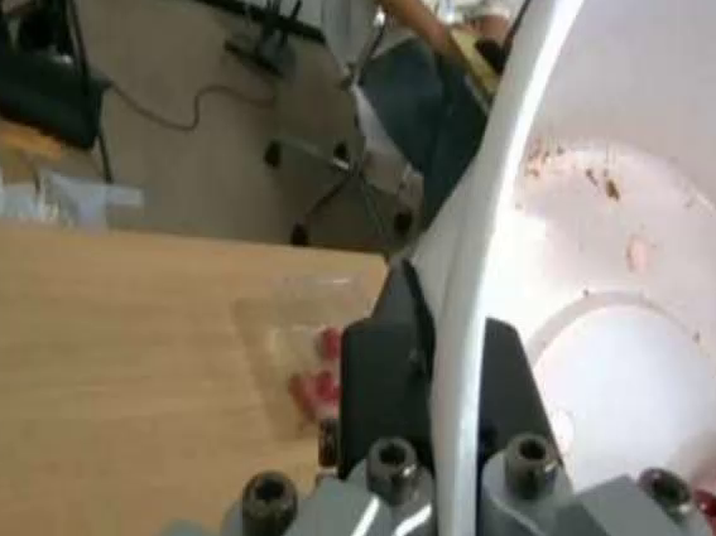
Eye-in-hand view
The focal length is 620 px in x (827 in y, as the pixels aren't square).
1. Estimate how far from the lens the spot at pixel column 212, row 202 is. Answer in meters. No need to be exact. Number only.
2.14
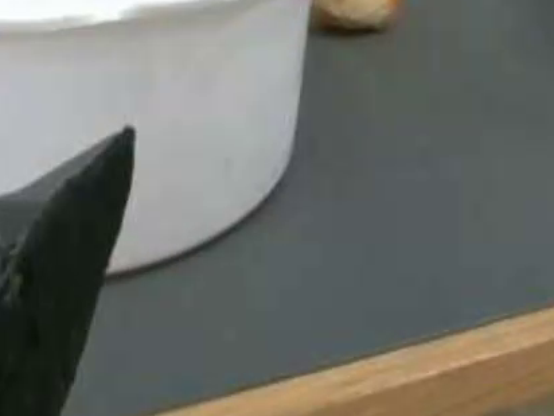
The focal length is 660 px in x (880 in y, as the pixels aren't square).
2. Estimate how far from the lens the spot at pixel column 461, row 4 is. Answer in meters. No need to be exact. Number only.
0.54
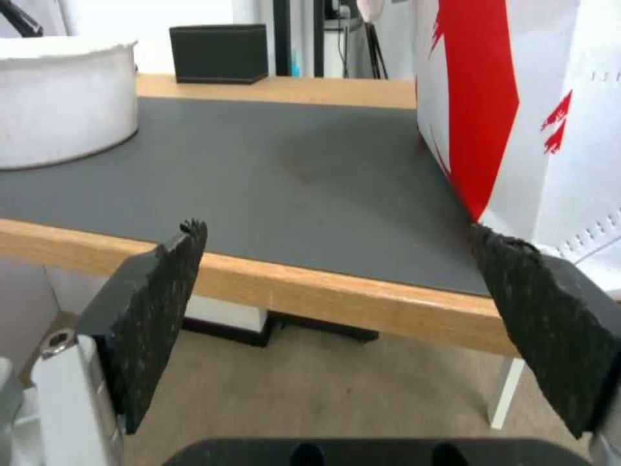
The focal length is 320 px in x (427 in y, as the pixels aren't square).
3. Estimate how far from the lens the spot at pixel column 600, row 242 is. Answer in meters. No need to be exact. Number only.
0.18
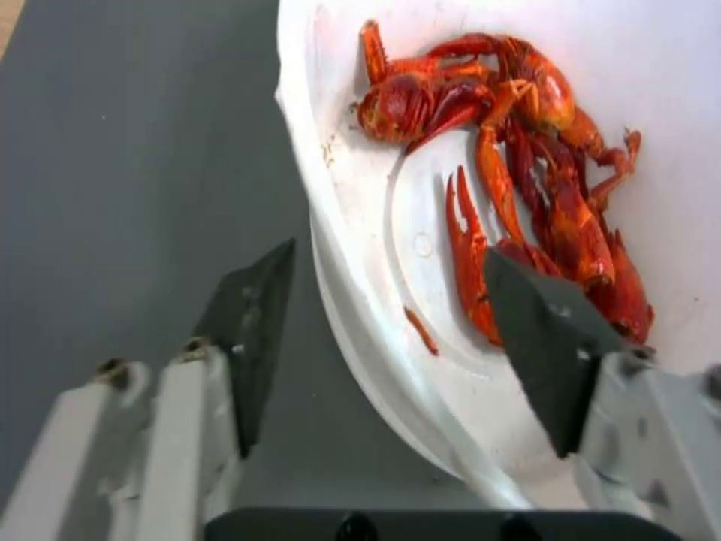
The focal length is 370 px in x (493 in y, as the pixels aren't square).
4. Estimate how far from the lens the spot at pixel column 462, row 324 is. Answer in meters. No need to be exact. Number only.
0.19
